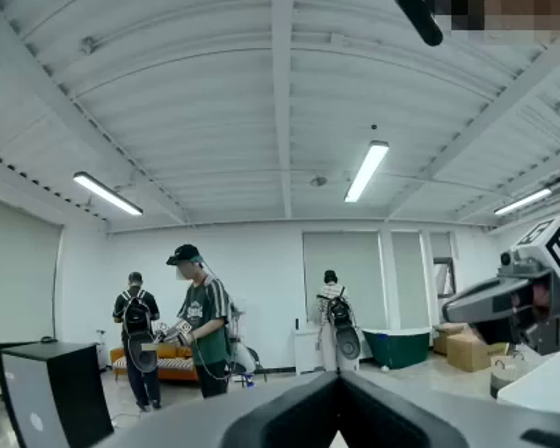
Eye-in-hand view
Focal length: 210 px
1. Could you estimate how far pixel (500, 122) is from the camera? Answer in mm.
1317
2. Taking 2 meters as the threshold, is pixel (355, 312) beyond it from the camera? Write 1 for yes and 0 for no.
1
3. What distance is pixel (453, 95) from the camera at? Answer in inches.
50.6
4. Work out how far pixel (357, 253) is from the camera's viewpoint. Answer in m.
3.520
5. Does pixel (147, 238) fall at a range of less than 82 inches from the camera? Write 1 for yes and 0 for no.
0
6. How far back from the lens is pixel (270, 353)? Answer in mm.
2908
